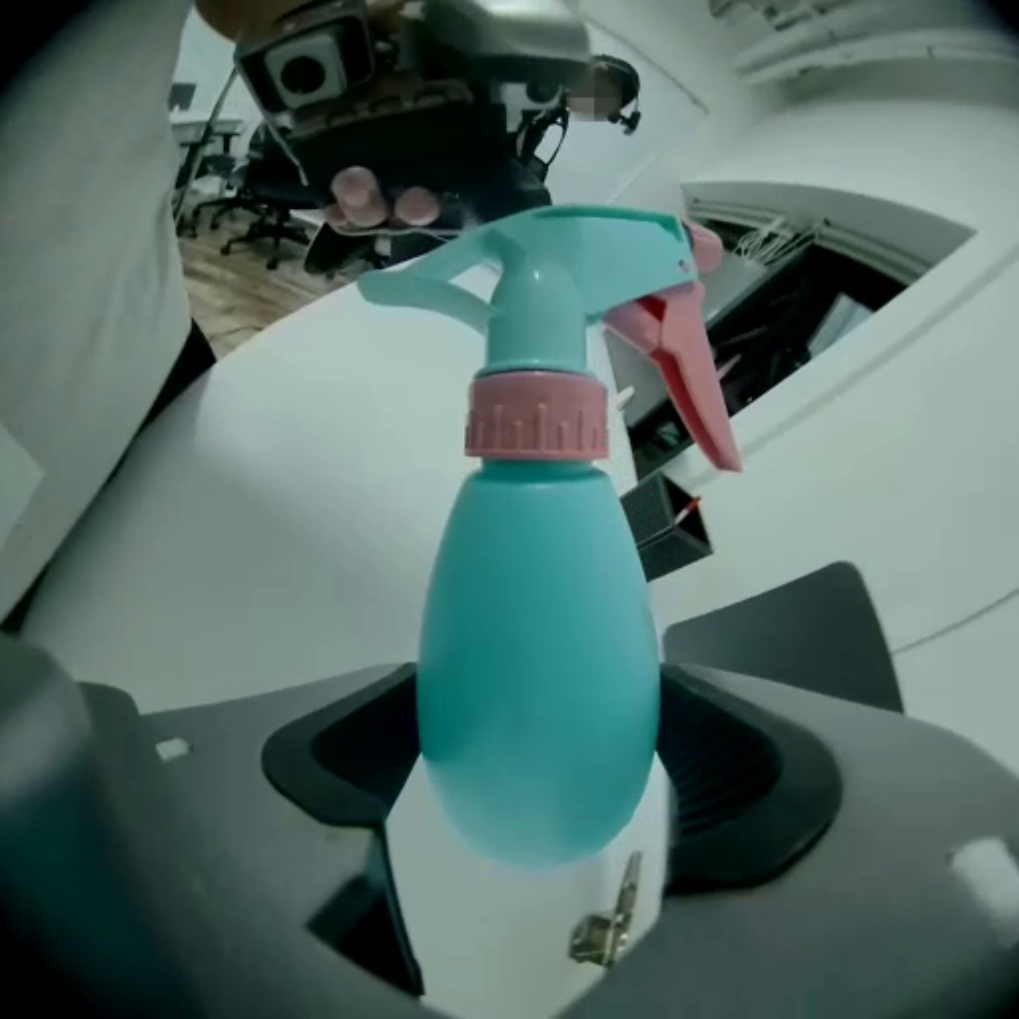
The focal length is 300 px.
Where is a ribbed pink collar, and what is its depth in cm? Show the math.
Position in the image: (535, 417)
Edges: (537, 369), (537, 459)
Span in pixels = 459 - 369 = 90 px
Actual span: about 2.2 cm
Depth = focal length * actual span / span in pixels = 300 * 2.2 / 90 = 7.3 cm
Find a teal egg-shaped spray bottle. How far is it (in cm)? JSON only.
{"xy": [541, 655], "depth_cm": 6.7}
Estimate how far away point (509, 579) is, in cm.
6.9
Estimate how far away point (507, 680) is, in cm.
6.7
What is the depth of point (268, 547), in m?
0.179
